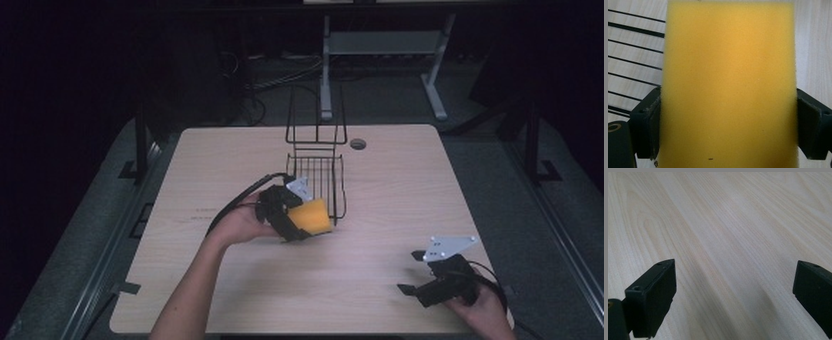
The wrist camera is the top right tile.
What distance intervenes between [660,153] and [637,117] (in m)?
0.02

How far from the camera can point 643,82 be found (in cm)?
18.2

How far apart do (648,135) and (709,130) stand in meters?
0.03

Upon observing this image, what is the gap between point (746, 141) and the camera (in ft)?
0.23

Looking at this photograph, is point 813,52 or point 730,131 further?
point 813,52

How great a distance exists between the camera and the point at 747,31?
0.234 feet

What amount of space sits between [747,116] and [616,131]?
0.06 metres

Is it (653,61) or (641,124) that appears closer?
(641,124)

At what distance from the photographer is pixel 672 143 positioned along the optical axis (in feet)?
0.23

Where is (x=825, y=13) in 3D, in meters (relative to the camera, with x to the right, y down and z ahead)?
(0.142, -0.096, 0.212)

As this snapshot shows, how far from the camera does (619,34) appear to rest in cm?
19.5

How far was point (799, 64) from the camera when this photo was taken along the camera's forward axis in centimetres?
19.5

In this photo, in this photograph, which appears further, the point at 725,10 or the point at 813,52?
the point at 813,52

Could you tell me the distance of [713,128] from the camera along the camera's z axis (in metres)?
0.07

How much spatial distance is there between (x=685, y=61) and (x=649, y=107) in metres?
0.03

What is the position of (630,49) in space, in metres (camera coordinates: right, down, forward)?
(-0.117, -0.045, 0.191)

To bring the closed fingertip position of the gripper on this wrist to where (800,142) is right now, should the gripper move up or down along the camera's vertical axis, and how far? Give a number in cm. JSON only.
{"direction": "down", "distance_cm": 2.3}

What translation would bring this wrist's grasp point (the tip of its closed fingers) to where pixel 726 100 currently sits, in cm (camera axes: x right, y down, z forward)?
(0.0, 0.0, -4.3)

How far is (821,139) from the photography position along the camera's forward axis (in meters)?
0.07

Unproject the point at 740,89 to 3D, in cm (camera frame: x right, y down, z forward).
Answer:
(0.9, 0.2, 7.1)

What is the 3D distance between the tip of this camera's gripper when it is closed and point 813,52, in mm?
152

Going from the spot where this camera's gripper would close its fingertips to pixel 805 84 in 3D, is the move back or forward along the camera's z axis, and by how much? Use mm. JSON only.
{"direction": "forward", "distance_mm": 76}

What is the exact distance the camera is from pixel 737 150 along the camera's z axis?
0.232 feet
